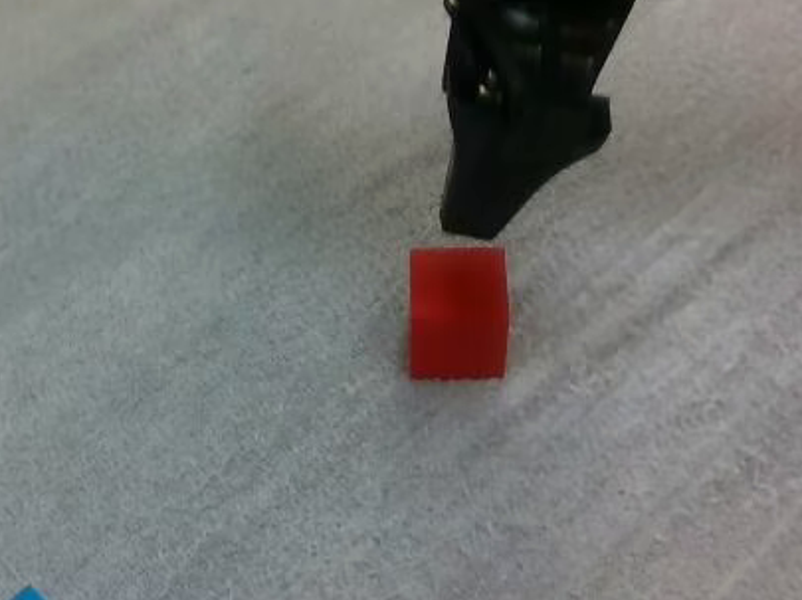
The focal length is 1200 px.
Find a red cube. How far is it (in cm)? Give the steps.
Pixel: (460, 305)
Edges: (459, 248), (459, 379)
Size in pixels = 379 - 248 = 131 px
Actual size: about 4.9 cm
Depth = focal length * actual size / size in pixels = 1200 * 4.9 / 131 = 44.9 cm
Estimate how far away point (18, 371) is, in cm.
46.5
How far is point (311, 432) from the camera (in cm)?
44.0
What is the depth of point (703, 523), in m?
0.402
